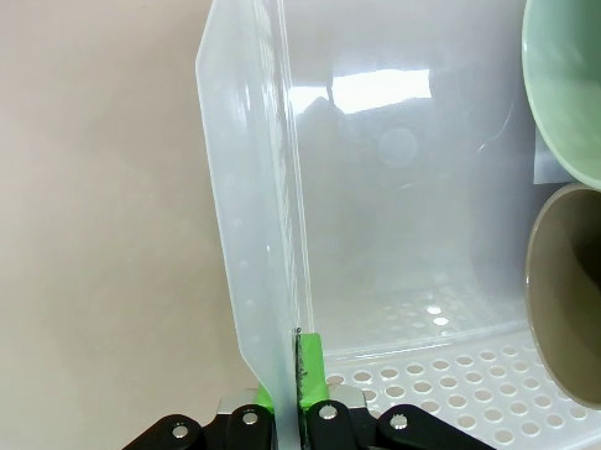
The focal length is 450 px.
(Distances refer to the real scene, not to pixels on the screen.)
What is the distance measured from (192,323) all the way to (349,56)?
15.0cm

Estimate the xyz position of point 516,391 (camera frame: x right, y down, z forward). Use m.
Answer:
(0.090, 0.068, 0.162)

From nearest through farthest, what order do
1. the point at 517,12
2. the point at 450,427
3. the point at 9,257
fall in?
the point at 450,427 → the point at 517,12 → the point at 9,257

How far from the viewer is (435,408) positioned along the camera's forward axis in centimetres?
16.6

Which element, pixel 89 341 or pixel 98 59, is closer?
pixel 98 59

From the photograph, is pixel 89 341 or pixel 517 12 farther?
pixel 89 341

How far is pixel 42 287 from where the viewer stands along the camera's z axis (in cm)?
22.2

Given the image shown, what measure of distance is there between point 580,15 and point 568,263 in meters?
0.107

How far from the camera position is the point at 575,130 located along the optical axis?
0.142 m

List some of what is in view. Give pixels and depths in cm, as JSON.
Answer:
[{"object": "wall", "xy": [251, 171], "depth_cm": 9.2}]

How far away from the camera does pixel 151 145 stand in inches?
7.57

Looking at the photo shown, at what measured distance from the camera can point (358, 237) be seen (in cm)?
18.6

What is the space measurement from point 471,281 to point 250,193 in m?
0.139

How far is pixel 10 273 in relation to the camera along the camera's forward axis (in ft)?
0.722

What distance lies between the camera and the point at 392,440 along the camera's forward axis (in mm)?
91

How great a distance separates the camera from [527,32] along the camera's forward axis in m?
0.142

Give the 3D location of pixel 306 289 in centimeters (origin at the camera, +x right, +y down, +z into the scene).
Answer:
(0.3, 2.8, 19.1)

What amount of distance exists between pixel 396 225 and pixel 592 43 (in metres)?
0.114
